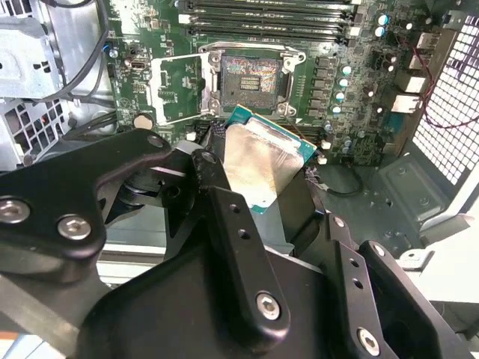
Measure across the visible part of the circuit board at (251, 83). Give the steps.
Physical size ≈ 28.8 cm
Edges: (111, 83), (397, 83)
Size in the image = 397 − 111 = 286 px
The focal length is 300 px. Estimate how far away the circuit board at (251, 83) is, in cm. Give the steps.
Depth = focal length × physical size ÷ size in the image = 300 × 28.8 ÷ 286 = 30.2 cm
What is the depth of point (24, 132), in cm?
27.1
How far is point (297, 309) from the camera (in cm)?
7.3
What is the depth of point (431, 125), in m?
0.263
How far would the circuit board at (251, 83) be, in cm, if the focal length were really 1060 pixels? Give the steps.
Depth = focal length × physical size ÷ size in the image = 1060 × 28.8 ÷ 286 = 106.7 cm
